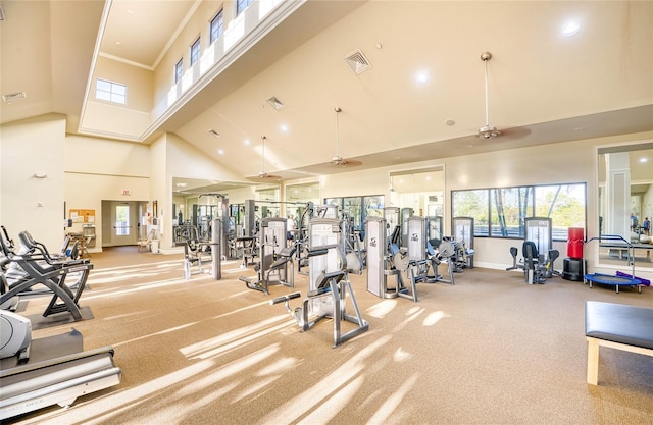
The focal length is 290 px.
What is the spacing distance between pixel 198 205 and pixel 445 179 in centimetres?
1126

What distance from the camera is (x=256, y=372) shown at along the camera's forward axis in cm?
265

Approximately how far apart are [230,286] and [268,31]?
16.1ft

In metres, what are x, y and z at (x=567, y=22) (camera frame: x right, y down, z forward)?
(3.30, -2.60, 3.92)

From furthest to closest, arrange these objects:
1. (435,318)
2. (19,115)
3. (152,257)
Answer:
1. (152,257)
2. (19,115)
3. (435,318)

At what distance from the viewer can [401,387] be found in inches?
94.7

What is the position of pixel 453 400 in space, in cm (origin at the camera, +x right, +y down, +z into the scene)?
(100, 148, 225)

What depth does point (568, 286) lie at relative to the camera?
577 centimetres

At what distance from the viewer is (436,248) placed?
7.29 meters

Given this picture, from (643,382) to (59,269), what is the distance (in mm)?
6640

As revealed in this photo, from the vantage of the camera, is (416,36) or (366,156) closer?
(416,36)

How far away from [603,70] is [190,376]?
266 inches

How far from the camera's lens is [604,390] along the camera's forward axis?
7.70ft

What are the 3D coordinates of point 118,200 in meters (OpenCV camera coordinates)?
(-8.49, -0.50, 11.70)

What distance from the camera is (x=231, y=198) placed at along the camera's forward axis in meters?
15.4

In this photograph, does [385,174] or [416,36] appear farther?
[385,174]

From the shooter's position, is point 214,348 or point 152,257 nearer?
point 214,348

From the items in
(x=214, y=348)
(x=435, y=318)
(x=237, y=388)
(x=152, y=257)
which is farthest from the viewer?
(x=152, y=257)

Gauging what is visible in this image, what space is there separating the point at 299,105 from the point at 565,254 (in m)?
7.52

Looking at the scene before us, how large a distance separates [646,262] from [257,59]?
34.6 feet

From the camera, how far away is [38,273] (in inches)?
149

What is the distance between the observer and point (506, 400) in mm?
2252

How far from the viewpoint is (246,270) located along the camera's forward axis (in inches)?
299
